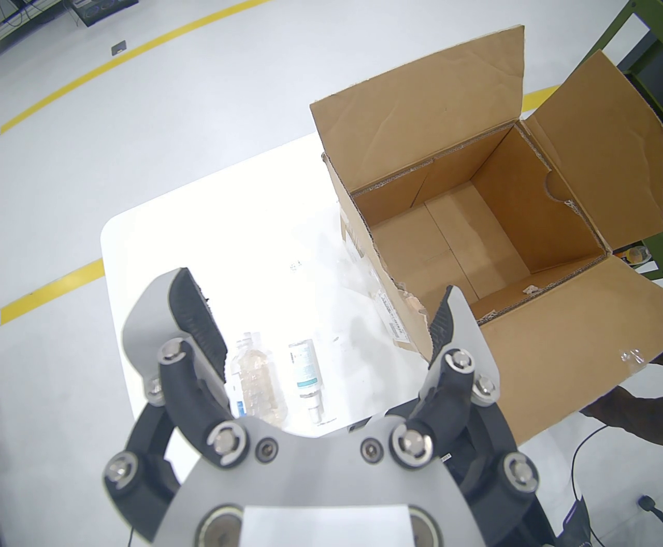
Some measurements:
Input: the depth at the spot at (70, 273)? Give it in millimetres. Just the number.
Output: 1220
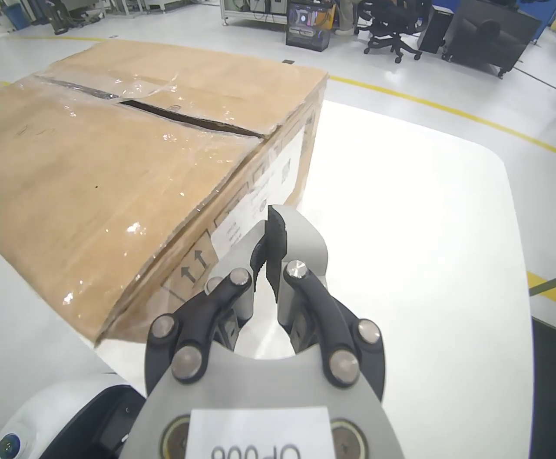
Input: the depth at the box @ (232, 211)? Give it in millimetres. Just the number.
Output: 125
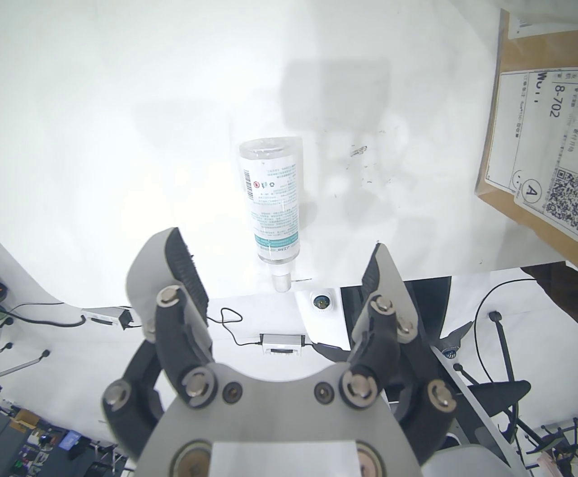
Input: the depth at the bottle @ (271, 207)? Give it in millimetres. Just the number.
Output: 154
